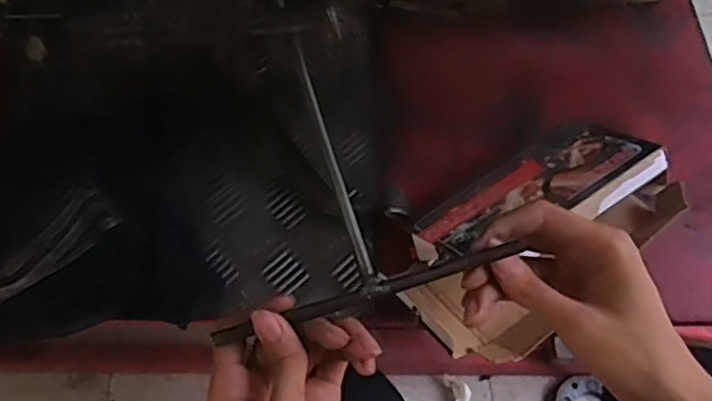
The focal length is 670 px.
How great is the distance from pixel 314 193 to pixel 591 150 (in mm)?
261

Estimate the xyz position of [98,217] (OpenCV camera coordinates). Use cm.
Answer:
(-24.0, 1.6, 61.5)

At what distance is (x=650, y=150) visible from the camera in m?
0.600

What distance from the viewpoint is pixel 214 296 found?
0.622 metres

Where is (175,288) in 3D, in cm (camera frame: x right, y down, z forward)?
(-16.7, 8.2, 61.5)

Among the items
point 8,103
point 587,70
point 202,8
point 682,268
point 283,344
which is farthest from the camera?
point 587,70

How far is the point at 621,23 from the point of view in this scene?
0.793 meters

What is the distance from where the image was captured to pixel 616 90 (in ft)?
2.546

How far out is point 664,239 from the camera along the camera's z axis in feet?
2.270

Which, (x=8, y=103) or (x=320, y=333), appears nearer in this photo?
(x=320, y=333)

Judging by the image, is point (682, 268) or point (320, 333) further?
point (682, 268)

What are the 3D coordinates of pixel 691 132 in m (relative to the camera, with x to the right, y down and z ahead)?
(0.361, -0.074, 0.740)

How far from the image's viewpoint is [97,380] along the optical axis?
105.7 centimetres

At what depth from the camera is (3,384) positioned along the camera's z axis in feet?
3.488

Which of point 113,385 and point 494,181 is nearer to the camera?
point 494,181

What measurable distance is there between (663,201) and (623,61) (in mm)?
206

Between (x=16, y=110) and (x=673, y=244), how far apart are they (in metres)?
0.654

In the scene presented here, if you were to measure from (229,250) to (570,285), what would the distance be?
35.8 centimetres

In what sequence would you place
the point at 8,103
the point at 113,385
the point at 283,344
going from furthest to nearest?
the point at 113,385, the point at 8,103, the point at 283,344

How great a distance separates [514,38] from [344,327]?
1.862 feet

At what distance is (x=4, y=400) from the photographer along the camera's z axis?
41.40 inches

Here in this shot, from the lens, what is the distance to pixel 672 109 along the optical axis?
29.46 inches

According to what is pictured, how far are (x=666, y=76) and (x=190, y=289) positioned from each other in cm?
56.4
